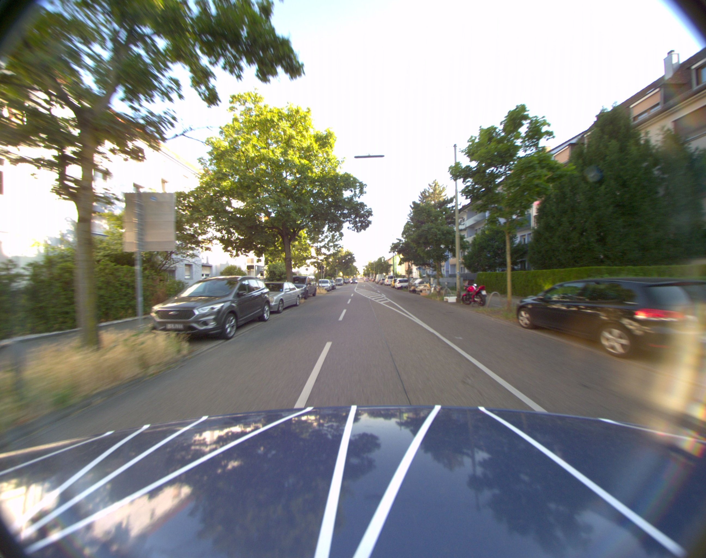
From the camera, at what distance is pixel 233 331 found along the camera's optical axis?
266 inches

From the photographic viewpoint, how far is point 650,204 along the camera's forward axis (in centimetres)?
1139

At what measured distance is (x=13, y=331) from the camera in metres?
6.57

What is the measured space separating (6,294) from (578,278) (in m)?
19.7

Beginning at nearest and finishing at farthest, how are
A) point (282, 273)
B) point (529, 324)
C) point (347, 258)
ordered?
point (529, 324), point (282, 273), point (347, 258)

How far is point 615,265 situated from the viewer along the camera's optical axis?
12.0 metres

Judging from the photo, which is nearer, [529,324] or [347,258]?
[529,324]

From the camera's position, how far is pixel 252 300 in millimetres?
8131

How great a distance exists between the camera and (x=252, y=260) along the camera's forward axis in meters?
33.4

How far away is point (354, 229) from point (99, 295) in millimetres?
13251

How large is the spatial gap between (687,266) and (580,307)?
14.2 m

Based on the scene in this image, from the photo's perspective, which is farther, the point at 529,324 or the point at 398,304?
the point at 398,304

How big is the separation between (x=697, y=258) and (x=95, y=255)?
28160mm

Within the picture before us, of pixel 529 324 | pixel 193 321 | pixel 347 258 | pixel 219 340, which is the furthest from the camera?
pixel 347 258

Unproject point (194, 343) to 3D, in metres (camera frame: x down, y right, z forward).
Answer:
(1.66, -4.33, 6.74)

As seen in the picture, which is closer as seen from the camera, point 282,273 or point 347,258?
point 282,273

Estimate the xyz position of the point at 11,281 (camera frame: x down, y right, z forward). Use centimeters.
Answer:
(-2, -915, 662)

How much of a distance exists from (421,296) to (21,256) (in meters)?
23.0

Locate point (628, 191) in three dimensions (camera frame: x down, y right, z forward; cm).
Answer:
(-446, 1363, 1234)

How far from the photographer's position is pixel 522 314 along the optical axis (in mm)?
7353

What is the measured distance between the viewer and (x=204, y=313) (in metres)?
5.95

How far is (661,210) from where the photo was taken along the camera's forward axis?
1118cm

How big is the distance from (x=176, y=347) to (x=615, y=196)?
60.8ft
